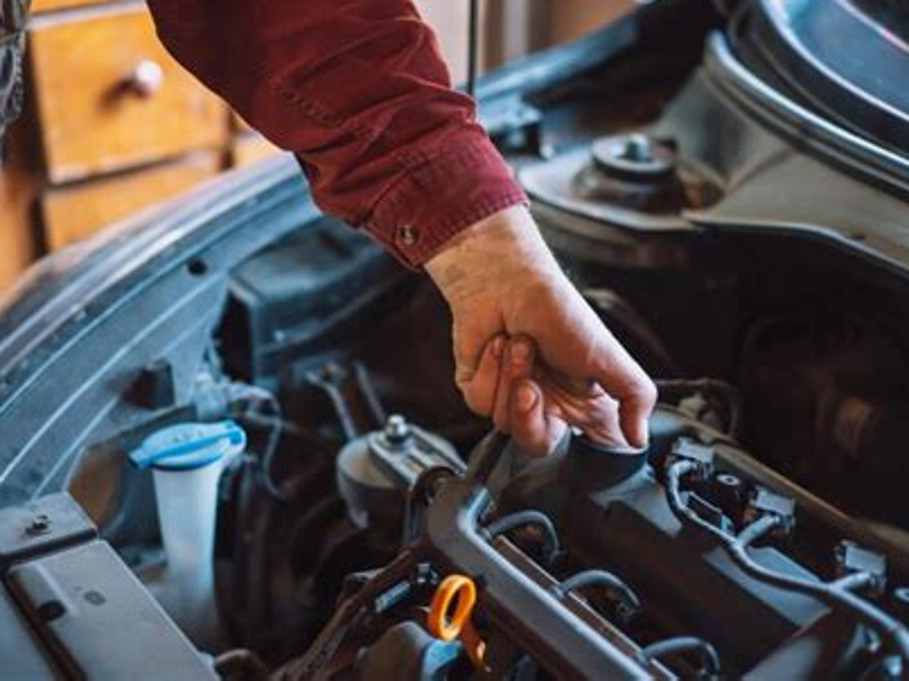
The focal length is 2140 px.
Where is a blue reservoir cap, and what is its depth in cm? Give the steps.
Location: (188, 445)
Edge pixels: (131, 458), (244, 434)
Span in the image = √((244 − 131)² + (458 − 434)²) = 116 px
Actual span ≈ 8.5 cm
Distance = focal length × actual span / span in the image = 2140 × 8.5 / 116 = 156.8 cm
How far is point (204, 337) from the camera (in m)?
1.739
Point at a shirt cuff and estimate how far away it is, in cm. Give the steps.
Location: (443, 197)
Edge pixels: (377, 240), (501, 158)
Span in the image = √((501 − 377)² + (240 − 158)²) = 149 px
Actual span ≈ 9.8 cm
Distance = focal length × actual span / span in the image = 2140 × 9.8 / 149 = 140.8 cm
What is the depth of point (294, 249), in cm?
189.4
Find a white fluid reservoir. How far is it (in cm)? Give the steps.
Location: (188, 517)
Edge pixels: (188, 425), (199, 646)
Span in the image = √((199 − 188)² + (646 − 425)²) = 221 px
Actual span ≈ 16.5 cm
Distance = focal length × actual span / span in the image = 2140 × 16.5 / 221 = 159.8 cm
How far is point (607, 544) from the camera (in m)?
1.379
